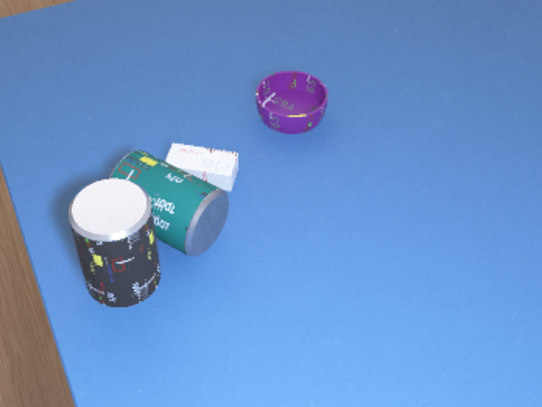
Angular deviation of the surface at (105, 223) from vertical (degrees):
90
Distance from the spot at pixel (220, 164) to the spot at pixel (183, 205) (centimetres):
11
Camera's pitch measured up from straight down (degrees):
42
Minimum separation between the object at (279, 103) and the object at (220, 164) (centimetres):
7
